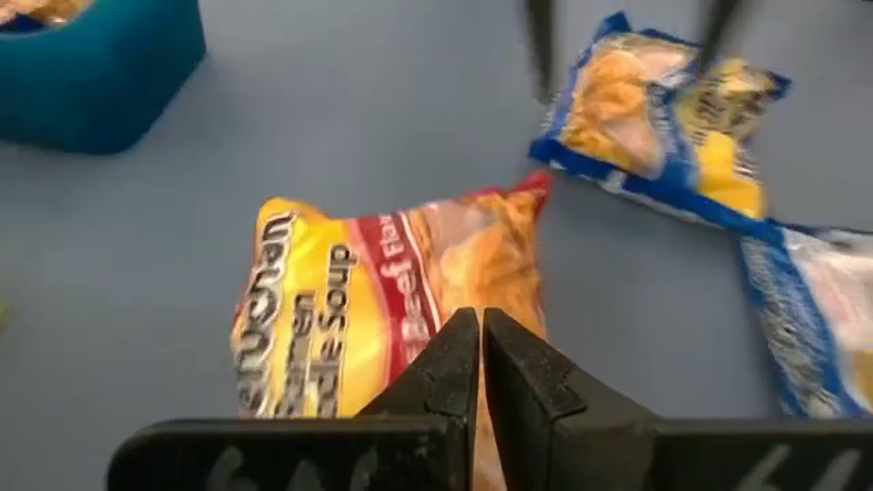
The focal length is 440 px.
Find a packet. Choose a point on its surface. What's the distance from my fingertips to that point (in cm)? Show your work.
Where the fingertips would meet: pixel (481, 326), depth ≈ 11.0 cm
Packet: pixel (362, 280), depth ≈ 13.7 cm
Ahead = object depth - fingertip depth = 13.7 - 11.0 = 2.7 cm
Right of the fingertips ≈ -3.4 cm
Down from the fingertips ≈ -1.0 cm
Straight-line distance = √(ahead² + right² + down²) = √(2.7² + (-3.4)² + (-1.0)²) = 4.5 cm
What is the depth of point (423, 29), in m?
0.31
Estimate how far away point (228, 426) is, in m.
0.04
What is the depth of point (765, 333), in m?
0.19
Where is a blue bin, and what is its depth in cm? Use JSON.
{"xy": [96, 72], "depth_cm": 19.0}
